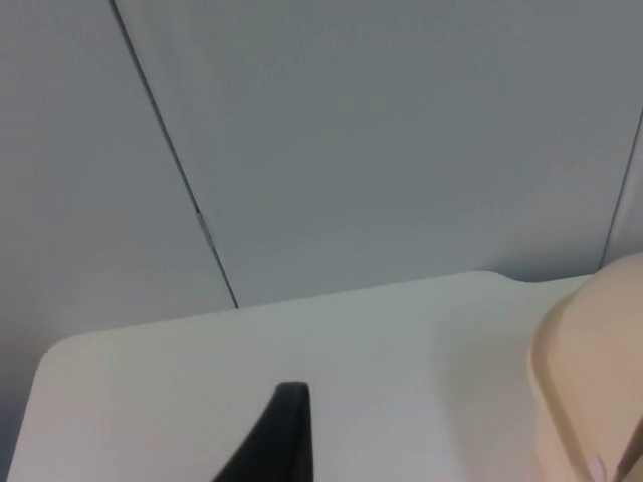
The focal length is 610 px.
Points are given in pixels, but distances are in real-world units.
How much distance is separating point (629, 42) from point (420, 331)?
12.29 inches

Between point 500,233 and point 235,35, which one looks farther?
point 500,233

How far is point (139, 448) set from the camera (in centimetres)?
57.3

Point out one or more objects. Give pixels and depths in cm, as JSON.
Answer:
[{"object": "box", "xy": [582, 392], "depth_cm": 38.0}, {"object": "wall", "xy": [351, 152], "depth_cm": 52.6}]

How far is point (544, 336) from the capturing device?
0.441 meters

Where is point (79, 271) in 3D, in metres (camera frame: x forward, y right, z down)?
(0.603, -0.239, 0.019)

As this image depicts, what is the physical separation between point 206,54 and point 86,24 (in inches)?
3.18

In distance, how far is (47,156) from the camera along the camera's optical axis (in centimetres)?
50.0

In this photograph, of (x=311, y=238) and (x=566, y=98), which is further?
(x=311, y=238)

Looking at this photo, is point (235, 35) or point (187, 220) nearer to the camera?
point (235, 35)

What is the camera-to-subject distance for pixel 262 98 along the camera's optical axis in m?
0.478

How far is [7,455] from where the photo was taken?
2.780ft

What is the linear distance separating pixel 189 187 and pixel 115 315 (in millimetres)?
205

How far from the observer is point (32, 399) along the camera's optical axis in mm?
630

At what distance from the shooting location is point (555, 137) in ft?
1.763

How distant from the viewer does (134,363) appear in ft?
2.108

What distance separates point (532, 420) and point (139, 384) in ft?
1.237

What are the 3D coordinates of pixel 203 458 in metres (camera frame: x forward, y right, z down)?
(0.557, -0.109, 0.185)
